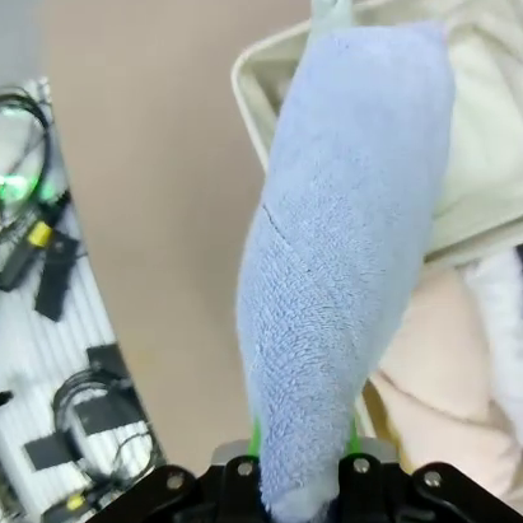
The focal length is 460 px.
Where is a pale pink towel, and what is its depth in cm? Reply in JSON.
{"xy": [432, 381], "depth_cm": 31.8}
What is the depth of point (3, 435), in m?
0.77
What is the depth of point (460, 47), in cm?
45.4
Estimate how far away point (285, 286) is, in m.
0.12
